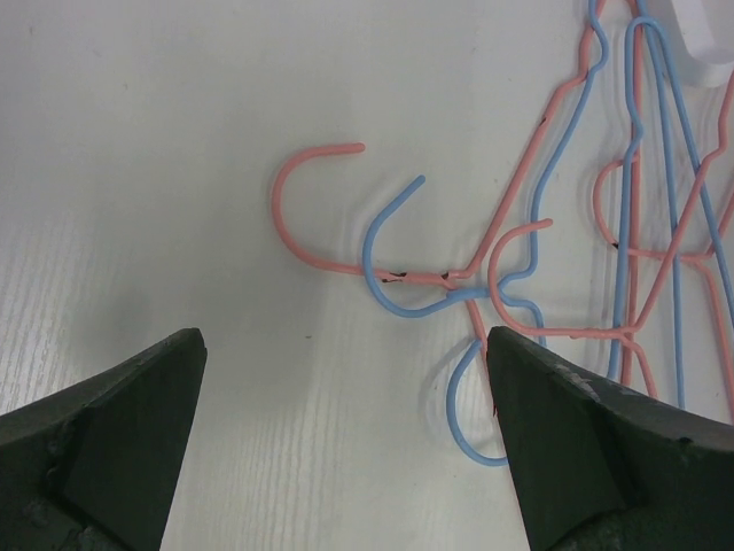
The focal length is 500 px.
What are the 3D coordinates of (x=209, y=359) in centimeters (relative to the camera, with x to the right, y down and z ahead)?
(-6.3, 3.3, 19.4)

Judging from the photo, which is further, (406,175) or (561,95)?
(561,95)

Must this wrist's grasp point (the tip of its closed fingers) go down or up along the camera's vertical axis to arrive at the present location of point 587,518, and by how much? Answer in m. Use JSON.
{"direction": "down", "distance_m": 0.024}

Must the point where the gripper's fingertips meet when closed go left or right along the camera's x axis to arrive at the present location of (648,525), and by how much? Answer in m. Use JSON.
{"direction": "right", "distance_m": 0.047}

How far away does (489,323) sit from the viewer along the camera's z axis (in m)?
0.251

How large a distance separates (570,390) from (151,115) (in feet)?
0.584

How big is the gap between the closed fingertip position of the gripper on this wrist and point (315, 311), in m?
0.067

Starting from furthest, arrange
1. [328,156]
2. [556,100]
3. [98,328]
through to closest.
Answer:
[556,100]
[328,156]
[98,328]

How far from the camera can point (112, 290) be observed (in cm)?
18.1

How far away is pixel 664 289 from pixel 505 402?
0.757 ft

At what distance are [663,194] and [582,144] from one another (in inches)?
2.82

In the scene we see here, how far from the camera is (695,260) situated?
321 millimetres

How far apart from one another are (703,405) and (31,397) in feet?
1.195

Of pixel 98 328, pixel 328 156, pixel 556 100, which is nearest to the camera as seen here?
pixel 98 328

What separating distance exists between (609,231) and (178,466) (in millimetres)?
263

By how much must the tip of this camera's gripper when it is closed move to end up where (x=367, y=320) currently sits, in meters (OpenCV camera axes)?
(0.007, 0.001, 0.075)

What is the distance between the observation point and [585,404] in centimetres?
9.0

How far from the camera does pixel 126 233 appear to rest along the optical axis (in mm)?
185

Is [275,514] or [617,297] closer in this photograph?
[275,514]

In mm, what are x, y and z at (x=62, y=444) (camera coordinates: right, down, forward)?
(-47, 26, 73)

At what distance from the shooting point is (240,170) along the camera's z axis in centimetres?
20.4

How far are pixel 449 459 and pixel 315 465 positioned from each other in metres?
0.067

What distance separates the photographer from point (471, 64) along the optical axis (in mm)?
259

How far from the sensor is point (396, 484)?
0.224 m

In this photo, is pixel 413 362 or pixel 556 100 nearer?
pixel 413 362

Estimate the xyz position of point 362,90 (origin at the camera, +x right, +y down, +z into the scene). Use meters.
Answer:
(-0.002, -0.086, 0.231)

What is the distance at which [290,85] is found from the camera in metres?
0.217
